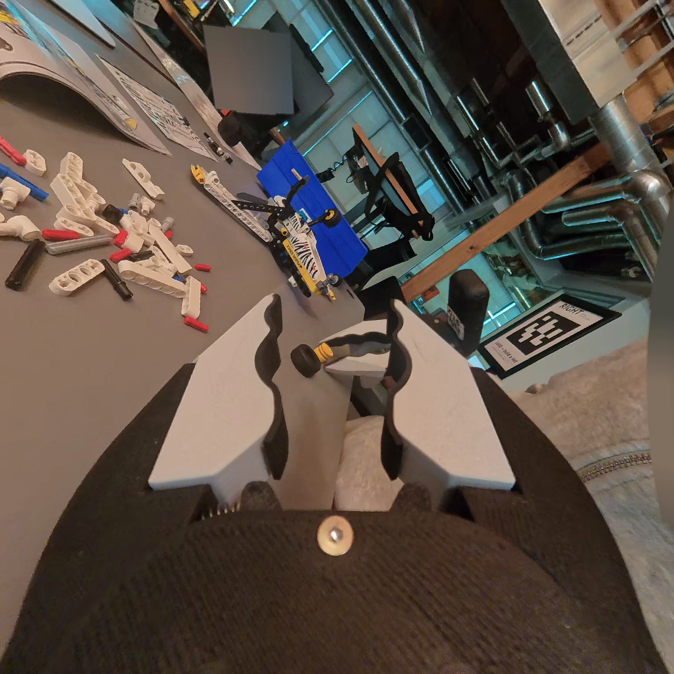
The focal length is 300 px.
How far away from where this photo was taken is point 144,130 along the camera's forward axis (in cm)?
30.7

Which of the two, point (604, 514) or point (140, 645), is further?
point (604, 514)

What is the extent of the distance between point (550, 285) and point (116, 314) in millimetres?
4910

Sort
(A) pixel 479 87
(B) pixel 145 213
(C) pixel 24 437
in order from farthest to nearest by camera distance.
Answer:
(A) pixel 479 87 → (B) pixel 145 213 → (C) pixel 24 437

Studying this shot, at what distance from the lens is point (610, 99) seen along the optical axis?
6.632ft

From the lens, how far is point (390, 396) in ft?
0.282

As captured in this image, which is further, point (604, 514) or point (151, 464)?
point (604, 514)

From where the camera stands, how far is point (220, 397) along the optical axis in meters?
0.082

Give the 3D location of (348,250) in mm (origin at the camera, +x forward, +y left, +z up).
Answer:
(642, -25, 187)

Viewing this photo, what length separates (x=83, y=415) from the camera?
0.365 feet

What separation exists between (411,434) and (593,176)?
13.139 ft

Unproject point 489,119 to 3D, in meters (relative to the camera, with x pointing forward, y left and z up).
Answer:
(3.902, -2.017, 2.886)

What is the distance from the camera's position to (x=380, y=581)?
0.151 feet

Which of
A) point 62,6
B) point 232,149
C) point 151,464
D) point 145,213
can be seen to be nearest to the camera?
point 151,464

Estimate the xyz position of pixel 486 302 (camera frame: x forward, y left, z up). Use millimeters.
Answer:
(302, -151, 36)

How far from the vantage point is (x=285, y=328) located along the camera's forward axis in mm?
309

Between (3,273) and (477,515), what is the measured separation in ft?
0.573

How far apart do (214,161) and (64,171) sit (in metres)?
0.353

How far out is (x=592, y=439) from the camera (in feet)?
0.728

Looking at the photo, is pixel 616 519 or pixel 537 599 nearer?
pixel 537 599

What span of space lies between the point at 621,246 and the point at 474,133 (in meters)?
2.396

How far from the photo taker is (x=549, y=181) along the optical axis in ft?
8.718

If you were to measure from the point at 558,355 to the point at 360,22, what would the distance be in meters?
5.907
